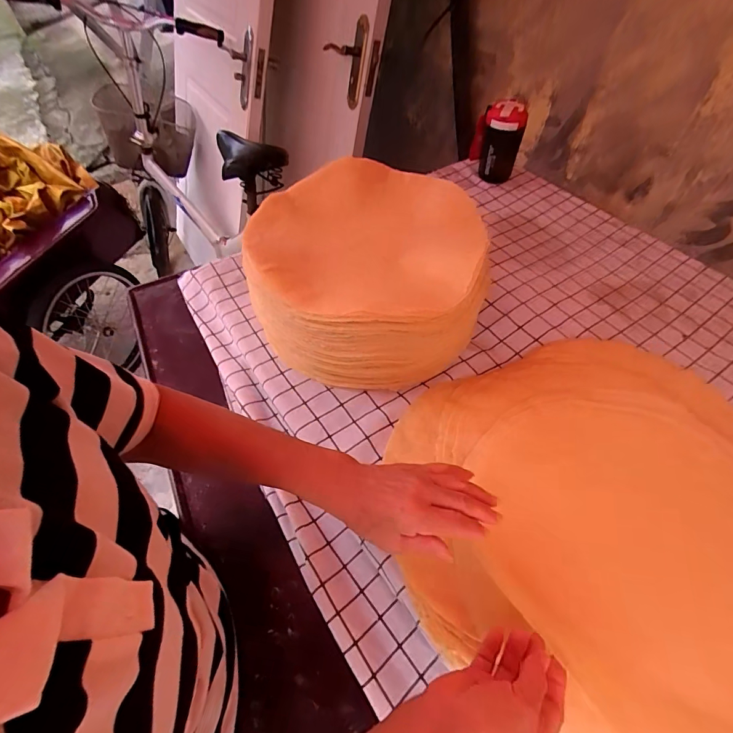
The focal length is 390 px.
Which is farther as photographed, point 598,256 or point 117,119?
point 117,119

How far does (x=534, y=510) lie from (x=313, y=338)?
0.338 metres

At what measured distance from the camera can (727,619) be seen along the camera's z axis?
0.396 meters

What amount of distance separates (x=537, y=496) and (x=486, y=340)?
0.900 feet

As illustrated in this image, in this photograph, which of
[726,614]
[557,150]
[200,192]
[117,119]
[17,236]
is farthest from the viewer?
[200,192]

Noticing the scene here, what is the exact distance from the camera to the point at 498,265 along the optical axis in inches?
28.96

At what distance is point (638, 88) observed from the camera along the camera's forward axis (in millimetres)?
815

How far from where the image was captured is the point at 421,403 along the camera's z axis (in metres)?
0.571

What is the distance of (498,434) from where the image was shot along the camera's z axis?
1.673 ft

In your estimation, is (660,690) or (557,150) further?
(557,150)

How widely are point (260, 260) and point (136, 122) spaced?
1.214 m

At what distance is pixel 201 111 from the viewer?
1.507 m

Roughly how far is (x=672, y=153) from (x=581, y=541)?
79.2 centimetres

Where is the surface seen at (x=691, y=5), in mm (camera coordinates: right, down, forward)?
(572, -635, 688)

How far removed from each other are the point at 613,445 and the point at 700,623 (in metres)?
0.189

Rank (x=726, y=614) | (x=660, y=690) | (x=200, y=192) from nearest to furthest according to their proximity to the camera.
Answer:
(x=660, y=690), (x=726, y=614), (x=200, y=192)

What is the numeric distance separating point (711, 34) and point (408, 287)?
80.2 centimetres

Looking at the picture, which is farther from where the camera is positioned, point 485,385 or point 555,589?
point 485,385

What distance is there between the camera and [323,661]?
0.429m

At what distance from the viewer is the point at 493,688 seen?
0.290m

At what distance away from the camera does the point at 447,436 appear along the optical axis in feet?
1.714

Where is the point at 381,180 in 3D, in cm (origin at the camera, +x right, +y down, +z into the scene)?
(2.5, -31.4, 65.9)

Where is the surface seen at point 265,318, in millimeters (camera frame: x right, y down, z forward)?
(-144, -68, 557)
